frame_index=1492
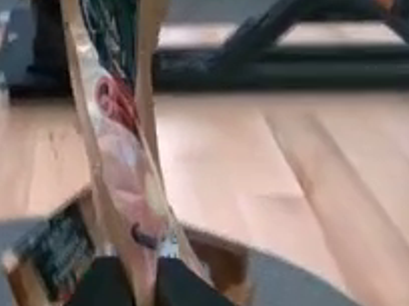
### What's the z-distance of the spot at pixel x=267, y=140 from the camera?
The camera is 51.8 cm from the spot at pixel x=267, y=140.

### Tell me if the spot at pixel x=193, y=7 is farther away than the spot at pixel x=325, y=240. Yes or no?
yes

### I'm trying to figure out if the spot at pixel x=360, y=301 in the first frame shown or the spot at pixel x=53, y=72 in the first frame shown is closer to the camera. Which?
The spot at pixel x=360, y=301 in the first frame shown sits closer.

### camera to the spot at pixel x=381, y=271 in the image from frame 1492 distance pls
That's 38.9 cm.

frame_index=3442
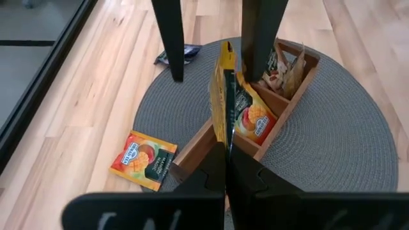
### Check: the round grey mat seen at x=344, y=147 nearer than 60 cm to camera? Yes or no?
yes

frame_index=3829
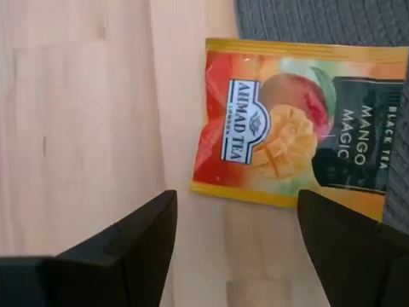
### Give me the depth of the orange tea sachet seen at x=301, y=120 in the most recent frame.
It's roughly 10.8 cm from the lens.

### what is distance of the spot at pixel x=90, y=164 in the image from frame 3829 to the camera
Roughly 12.5 cm.

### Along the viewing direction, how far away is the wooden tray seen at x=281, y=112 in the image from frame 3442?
The camera is 28.2 cm from the wooden tray seen at x=281, y=112 in the image from frame 3442.

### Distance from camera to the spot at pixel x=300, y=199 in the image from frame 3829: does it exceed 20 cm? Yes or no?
no

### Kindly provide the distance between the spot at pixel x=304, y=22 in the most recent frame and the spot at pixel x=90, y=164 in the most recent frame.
I get 11.1 cm.

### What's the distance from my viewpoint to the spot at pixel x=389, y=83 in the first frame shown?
Around 61.9 cm.

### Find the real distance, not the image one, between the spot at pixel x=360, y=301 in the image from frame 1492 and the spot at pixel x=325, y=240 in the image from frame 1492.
The distance is about 5.3 cm.

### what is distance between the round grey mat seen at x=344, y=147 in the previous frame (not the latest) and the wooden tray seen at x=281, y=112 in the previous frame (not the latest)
Estimated: 10.1 cm.

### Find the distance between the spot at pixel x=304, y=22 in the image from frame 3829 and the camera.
Roughly 11.4 cm from the viewpoint.

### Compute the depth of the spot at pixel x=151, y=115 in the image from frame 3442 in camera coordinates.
It's about 32.5 cm away.

